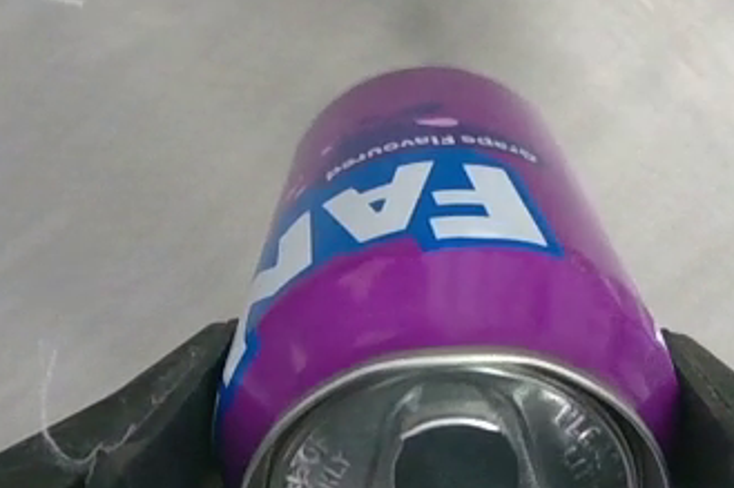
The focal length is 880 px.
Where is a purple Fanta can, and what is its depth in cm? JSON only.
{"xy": [445, 431], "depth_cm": 10.1}
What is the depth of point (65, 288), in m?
0.34
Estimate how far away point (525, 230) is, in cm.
11.3
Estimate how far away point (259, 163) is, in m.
0.32
